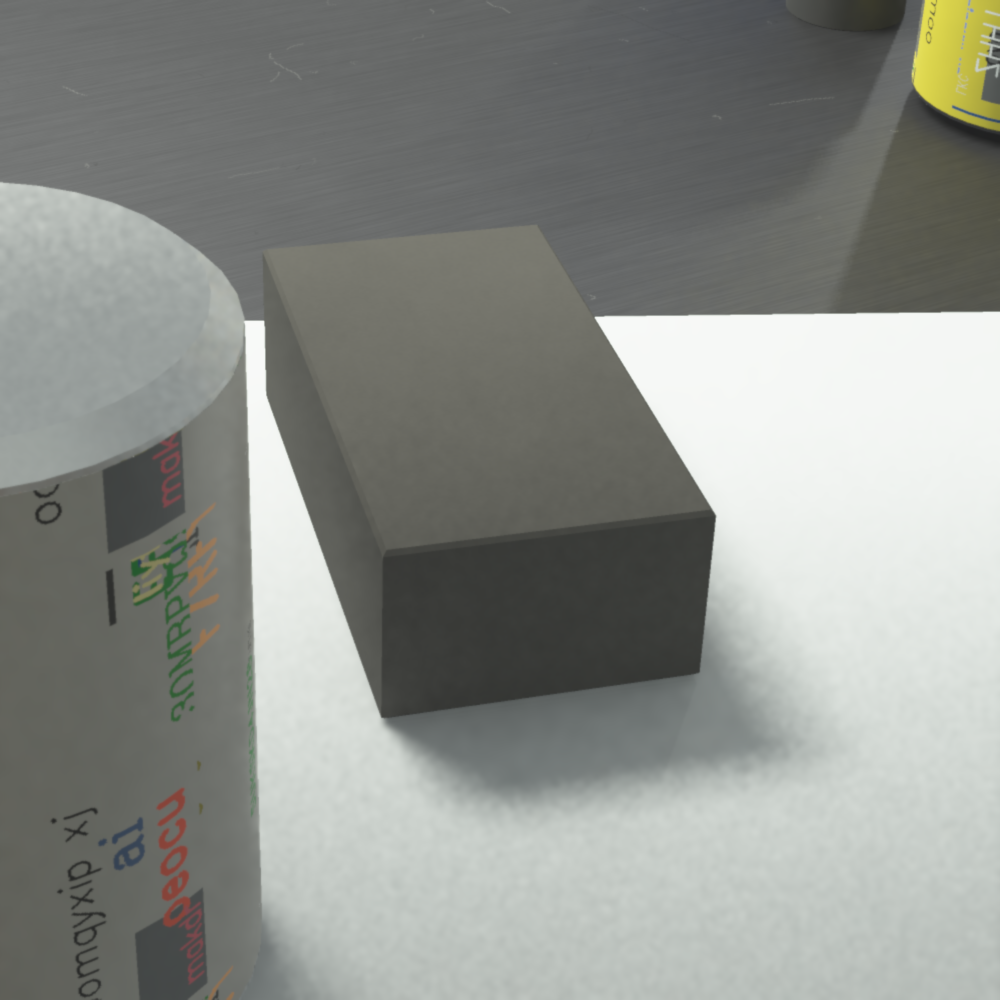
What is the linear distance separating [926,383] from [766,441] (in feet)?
0.145

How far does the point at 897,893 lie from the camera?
359mm

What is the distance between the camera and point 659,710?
15.52 inches

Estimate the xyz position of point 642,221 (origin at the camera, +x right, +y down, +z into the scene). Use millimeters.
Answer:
(36, -70, 577)

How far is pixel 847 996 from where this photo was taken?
340mm

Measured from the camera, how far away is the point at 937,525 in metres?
0.444

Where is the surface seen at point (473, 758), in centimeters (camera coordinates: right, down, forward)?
(-0.4, 4.3, 38.2)

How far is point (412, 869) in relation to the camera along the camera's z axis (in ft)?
1.178

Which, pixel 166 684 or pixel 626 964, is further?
pixel 626 964

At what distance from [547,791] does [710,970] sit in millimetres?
46

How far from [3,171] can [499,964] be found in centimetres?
31.5

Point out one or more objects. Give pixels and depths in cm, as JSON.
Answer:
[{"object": "box", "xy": [481, 471], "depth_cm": 39.1}]

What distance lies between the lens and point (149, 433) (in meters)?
0.263

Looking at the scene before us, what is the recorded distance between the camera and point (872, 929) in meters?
0.352

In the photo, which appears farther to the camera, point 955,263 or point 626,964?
point 955,263

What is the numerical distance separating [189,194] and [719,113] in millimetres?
151

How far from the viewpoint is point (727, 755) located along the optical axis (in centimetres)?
38.5

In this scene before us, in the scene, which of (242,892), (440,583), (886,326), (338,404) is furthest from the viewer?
(886,326)
